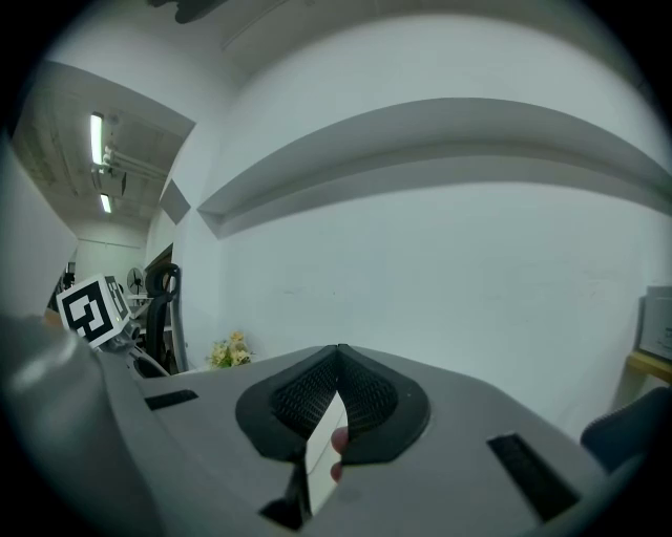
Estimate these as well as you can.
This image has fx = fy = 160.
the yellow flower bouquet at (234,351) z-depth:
18.5 inches
